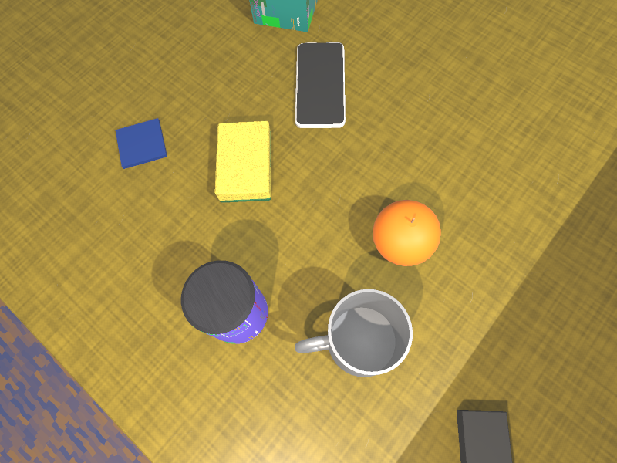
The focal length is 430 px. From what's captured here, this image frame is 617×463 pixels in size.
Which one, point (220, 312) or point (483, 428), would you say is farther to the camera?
point (483, 428)

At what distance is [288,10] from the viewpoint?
639mm

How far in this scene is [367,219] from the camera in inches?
22.15

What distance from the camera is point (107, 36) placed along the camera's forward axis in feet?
2.243

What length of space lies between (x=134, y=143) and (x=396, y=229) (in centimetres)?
38.6

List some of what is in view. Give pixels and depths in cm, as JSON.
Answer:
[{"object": "phone", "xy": [320, 86], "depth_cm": 62.6}, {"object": "can", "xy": [224, 302], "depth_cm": 42.2}, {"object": "tile", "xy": [140, 143], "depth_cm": 60.8}, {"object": "mug", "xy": [365, 334], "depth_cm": 51.0}]

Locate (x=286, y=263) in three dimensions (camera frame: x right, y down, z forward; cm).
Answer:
(-2.8, 4.1, 54.7)

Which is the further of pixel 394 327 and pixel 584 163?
pixel 584 163

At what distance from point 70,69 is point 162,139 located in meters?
0.208

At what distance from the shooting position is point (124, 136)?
61.3cm

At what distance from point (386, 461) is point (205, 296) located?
26.6cm

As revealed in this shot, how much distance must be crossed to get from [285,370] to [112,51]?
1.808 ft

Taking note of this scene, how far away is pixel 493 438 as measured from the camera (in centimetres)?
45.0

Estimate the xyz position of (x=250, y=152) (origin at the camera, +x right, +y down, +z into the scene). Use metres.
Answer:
(-0.077, -0.104, 0.570)

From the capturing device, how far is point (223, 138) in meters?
0.578

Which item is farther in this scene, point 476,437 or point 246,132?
point 246,132

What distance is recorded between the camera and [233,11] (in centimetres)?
69.1

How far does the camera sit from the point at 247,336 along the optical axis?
0.480m
